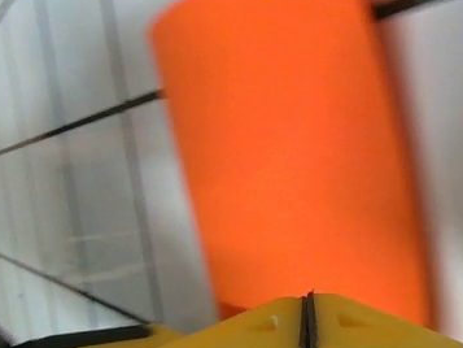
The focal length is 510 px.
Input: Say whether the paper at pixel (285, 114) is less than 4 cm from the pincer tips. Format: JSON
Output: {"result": false}
